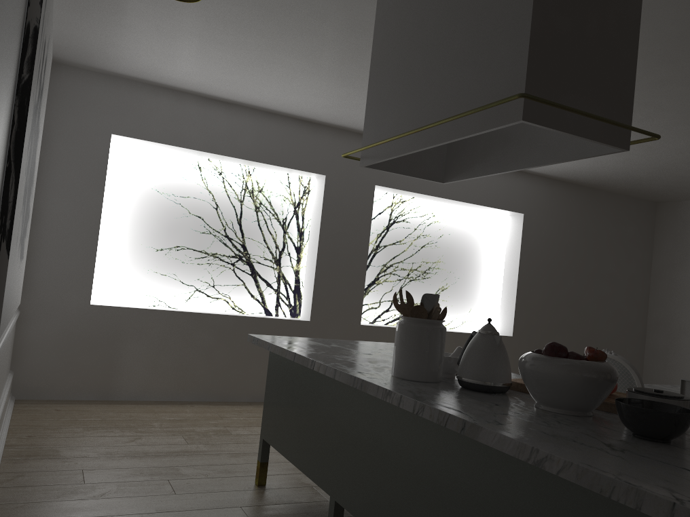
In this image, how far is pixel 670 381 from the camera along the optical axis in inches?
263

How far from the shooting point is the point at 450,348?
19.0ft

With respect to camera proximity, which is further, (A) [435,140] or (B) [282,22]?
(B) [282,22]

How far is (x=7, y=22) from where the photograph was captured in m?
1.36

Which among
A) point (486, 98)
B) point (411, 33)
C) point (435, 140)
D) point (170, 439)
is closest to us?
point (486, 98)

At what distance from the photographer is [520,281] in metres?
6.16

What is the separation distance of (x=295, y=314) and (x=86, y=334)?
1.83 m

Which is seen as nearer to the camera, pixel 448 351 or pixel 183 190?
pixel 183 190

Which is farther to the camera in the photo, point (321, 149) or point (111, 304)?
point (321, 149)

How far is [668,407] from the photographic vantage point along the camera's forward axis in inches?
59.9

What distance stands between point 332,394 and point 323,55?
7.13 ft

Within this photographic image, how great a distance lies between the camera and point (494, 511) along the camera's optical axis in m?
1.46

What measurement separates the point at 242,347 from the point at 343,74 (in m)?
2.29

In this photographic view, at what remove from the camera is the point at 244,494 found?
9.20ft

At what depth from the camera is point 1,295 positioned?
1.77m

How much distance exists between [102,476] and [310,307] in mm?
2536

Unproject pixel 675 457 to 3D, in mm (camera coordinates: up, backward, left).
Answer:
(-425, -1283, -704)

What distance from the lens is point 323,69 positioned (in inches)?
151

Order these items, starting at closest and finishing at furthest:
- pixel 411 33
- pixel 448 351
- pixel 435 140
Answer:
pixel 435 140 → pixel 411 33 → pixel 448 351

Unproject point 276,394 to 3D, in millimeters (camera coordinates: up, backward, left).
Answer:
(-644, -2846, 326)

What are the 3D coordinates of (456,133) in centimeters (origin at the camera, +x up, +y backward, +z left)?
(37, -180, -33)

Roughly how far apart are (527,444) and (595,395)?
48 centimetres

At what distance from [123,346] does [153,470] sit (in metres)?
1.68
